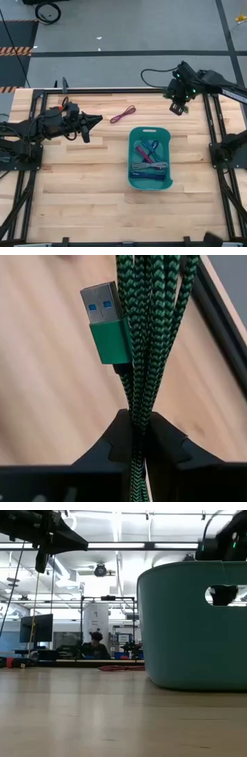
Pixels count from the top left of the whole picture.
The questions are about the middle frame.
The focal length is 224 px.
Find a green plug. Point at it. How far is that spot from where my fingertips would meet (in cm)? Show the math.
Where the fingertips would meet: at (138, 417), depth ≈ 10.9 cm
Green plug: at (105, 324), depth ≈ 8.0 cm
Ahead = object depth − fingertip depth = 8.0 − 10.9 = -2.9 cm
Right of the fingertips ≈ -1.5 cm
Down from the fingertips ≈ -3.9 cm
Distance = √(ahead² + right² + down²) = √((-2.9)² + (-1.5)² + (-3.9)²) = 5.1 cm
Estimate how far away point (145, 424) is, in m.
0.088
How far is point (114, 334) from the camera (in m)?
0.080
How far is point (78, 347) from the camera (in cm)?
25.0
